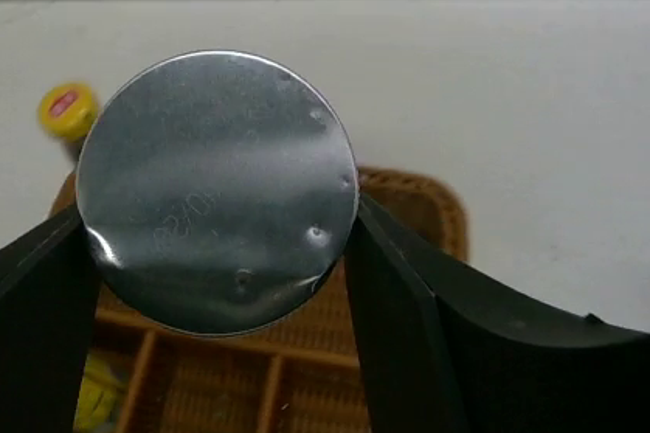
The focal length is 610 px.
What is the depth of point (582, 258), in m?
0.412
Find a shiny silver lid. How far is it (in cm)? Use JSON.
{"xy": [217, 182], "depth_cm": 12.3}
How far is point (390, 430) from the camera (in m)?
0.090
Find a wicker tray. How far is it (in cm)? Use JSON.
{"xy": [221, 410], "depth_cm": 40.3}
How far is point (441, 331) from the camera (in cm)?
7.0
